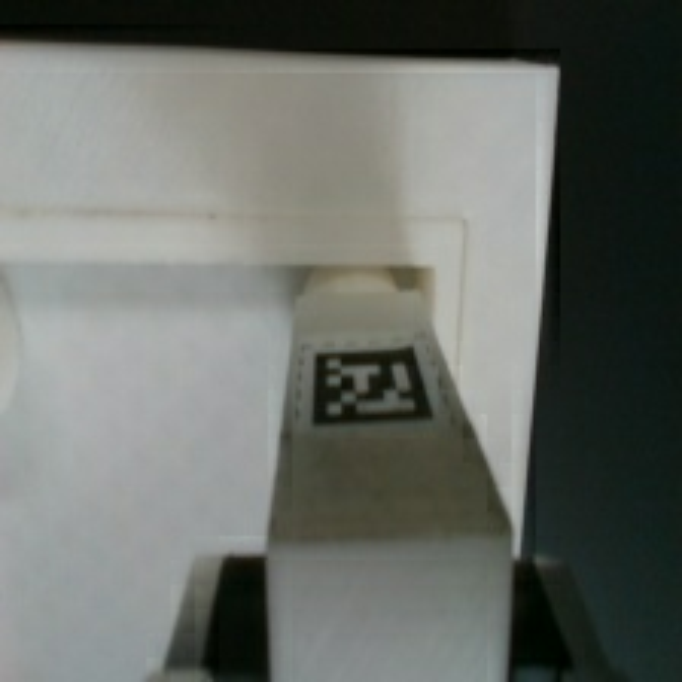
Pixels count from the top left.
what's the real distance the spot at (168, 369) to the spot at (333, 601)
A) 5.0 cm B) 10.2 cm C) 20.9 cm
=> B)
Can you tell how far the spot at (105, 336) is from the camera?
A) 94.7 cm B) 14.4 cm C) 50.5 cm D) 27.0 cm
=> B)
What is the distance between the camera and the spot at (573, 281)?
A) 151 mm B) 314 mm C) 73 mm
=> A)
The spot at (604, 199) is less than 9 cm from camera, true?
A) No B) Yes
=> A)
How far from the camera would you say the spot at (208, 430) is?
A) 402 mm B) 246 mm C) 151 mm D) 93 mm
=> C)
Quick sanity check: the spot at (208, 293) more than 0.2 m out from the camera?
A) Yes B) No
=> B)
